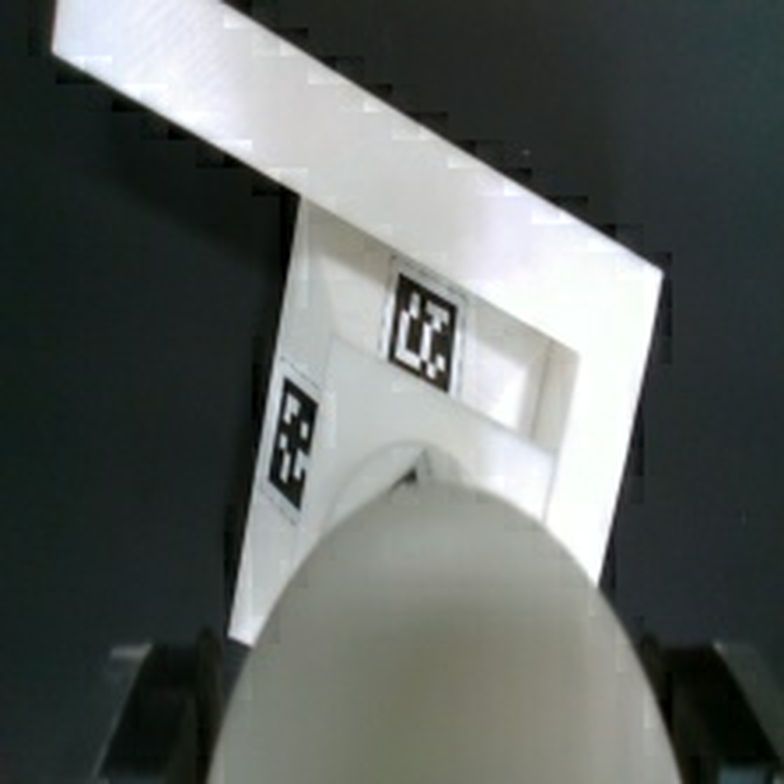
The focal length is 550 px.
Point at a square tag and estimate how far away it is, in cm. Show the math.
Position in the image: (421, 316)
Endpoints: (387, 322), (464, 332)
Apparent span = √((464 - 387)² + (332 - 322)²) = 78 px
Physical span ≈ 2.5 cm
Distance = focal length · physical span / apparent span = 550 · 2.5 / 78 = 17.6 cm
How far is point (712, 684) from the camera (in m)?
0.082
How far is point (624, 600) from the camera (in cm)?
20.8
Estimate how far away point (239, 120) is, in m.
0.149
